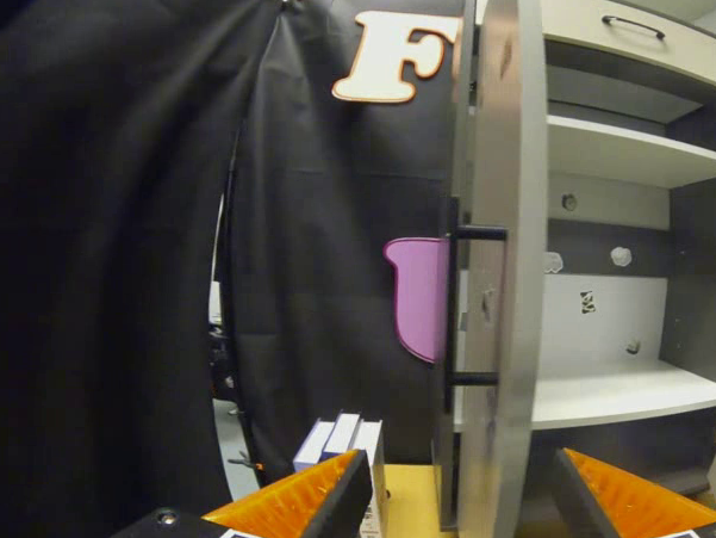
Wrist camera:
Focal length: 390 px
<question>Can the camera see the white laminate cabinet right now?</question>
<answer>yes</answer>
